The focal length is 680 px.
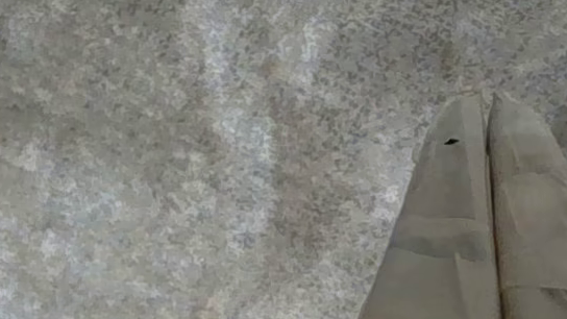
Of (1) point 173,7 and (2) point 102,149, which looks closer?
(1) point 173,7

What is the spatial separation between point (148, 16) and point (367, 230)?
8.17 inches

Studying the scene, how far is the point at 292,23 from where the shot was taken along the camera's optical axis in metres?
0.443

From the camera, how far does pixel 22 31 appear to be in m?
0.489

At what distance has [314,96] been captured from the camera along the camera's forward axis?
45.8cm

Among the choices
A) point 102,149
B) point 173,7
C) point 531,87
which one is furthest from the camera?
point 102,149

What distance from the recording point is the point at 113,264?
21.35 inches

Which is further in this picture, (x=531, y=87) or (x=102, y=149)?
(x=102, y=149)

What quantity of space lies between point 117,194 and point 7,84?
0.338 feet

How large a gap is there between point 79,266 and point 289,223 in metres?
0.167

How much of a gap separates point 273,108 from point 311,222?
0.288 ft

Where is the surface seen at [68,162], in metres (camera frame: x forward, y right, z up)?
(0.519, -0.148, -0.002)

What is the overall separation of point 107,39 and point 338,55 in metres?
0.153

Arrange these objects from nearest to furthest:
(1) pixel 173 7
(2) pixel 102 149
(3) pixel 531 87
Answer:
(3) pixel 531 87 → (1) pixel 173 7 → (2) pixel 102 149

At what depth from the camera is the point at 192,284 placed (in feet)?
1.753

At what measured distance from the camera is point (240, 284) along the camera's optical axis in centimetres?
52.5

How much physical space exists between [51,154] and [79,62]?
75 millimetres

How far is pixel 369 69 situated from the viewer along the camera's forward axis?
0.443 m

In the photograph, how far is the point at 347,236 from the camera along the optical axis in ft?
1.615

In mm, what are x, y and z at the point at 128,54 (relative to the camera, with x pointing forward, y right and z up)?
(477, -100, 70)

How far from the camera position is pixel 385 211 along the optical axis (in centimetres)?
48.0

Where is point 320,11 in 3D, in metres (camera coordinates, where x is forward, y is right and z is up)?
(0.436, 0.025, 0.095)
